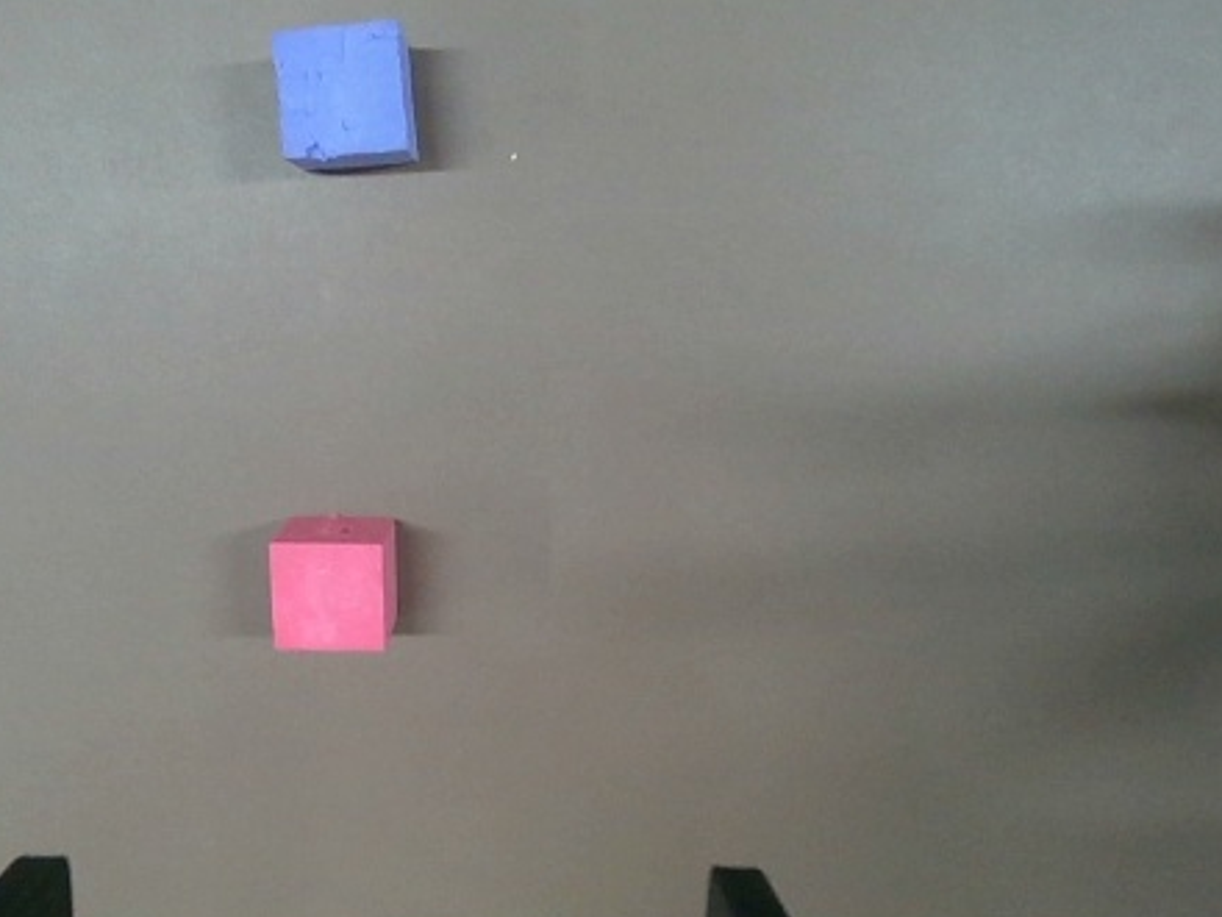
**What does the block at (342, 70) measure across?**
Approximately 2.5 inches.

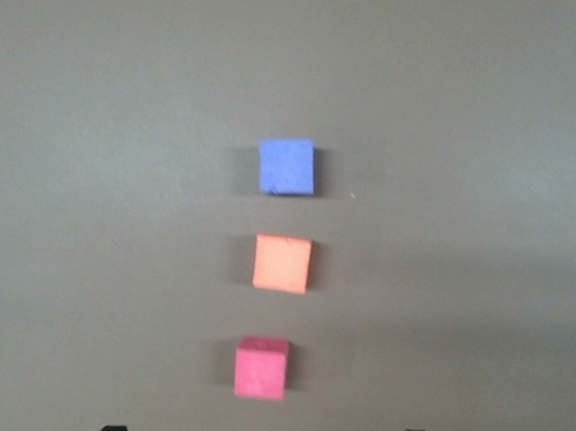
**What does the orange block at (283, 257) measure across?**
Approximately 2.5 inches.

